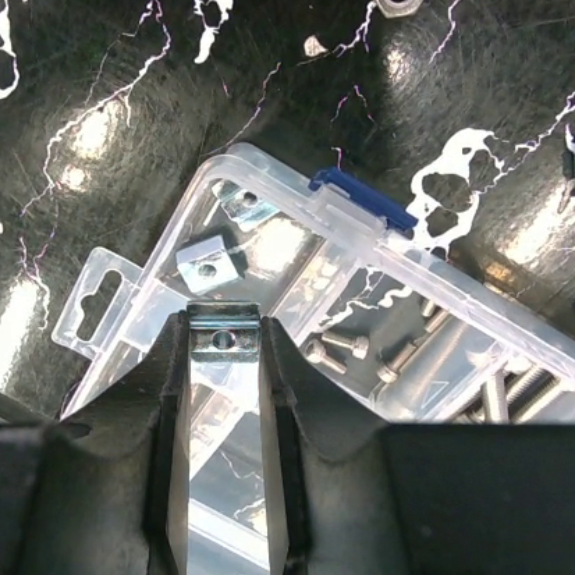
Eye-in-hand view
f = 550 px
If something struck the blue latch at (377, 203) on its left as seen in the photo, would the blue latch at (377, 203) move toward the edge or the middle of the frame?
the edge
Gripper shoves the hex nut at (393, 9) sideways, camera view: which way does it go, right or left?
right
